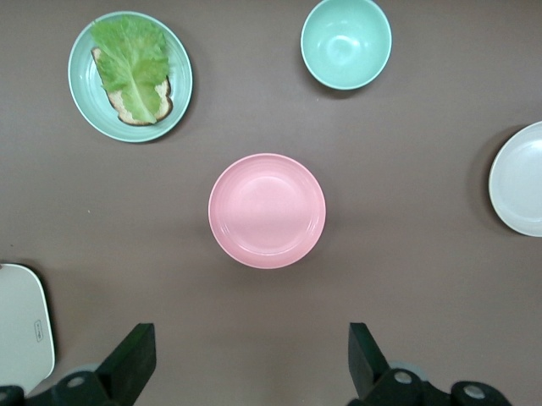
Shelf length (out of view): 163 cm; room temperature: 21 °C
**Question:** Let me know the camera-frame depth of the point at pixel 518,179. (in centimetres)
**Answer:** 55.6

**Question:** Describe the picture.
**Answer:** Seen from above, a brownish-grey surface holds a pink plate, a pale green plate with bread and lettuce, a green bowl, a partly visible white dish and a white object at the left edge, with two black gripper fingers at the bottom.

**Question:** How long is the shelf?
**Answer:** The shelf is 163 cm long.

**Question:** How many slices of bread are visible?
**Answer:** There is one slice of bread visible.

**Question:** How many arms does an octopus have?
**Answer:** An octopus has eight arms.

